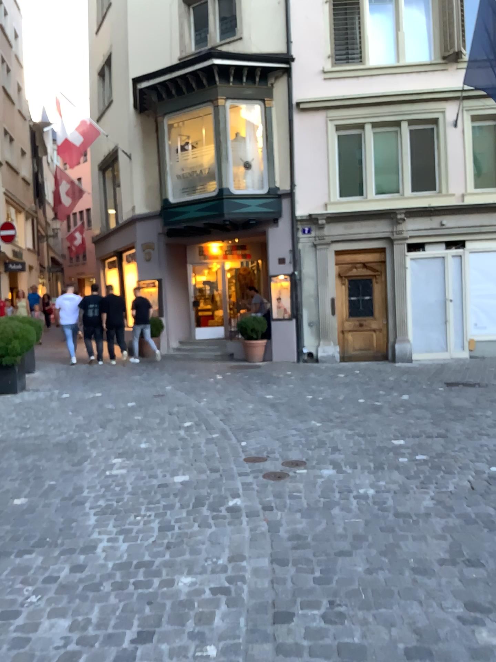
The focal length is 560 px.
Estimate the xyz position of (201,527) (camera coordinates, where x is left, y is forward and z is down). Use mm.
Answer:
(255, 3121, 1142)

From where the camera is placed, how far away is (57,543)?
2.97 meters

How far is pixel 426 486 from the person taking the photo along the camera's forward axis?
12.0 feet

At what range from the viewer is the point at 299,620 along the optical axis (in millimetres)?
2176

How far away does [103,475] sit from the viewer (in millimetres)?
4121

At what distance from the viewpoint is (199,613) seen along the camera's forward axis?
2256 mm

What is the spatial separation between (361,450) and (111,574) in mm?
2546

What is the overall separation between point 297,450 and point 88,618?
2659 millimetres

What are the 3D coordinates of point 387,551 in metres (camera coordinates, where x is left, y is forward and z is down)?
(-0.69, 2.73, 1.11)

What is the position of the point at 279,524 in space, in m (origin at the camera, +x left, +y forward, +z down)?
(-0.18, 3.12, 1.13)

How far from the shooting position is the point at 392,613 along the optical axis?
2193mm

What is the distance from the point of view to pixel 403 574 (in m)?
2.49

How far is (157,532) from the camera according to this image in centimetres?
307

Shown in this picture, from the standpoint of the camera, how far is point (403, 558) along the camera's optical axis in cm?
264
